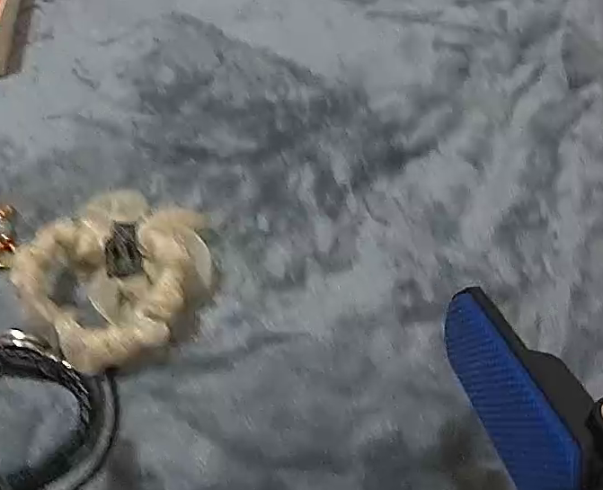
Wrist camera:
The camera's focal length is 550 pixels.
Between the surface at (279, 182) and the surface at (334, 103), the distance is 6 cm.
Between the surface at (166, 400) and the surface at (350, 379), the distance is 6 cm.
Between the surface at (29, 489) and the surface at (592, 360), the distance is 21 cm.
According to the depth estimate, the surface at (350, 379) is 20 cm from the camera.
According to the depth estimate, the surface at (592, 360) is 20 cm from the camera.
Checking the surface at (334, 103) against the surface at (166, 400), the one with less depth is the surface at (166, 400).
